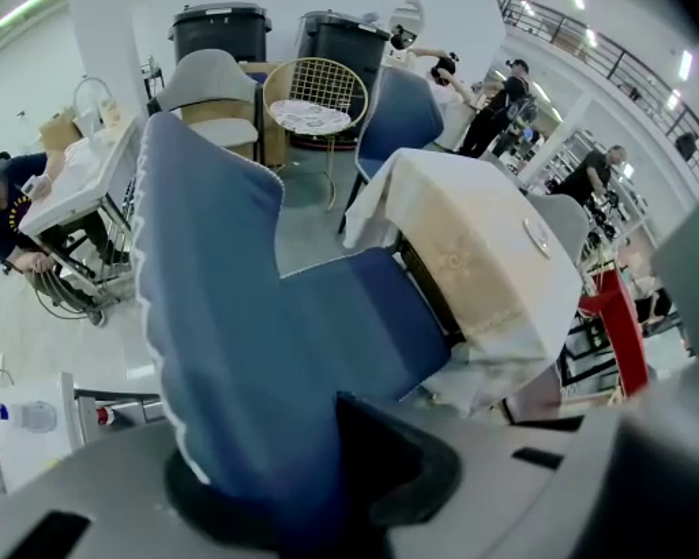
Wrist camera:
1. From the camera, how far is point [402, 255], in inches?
31 inches
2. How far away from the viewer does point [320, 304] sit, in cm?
46 centimeters
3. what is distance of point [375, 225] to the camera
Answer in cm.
70 centimeters
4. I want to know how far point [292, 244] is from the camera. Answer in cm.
103 centimeters
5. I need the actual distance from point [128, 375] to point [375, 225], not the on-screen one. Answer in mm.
1425 millimeters
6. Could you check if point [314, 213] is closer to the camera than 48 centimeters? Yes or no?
no
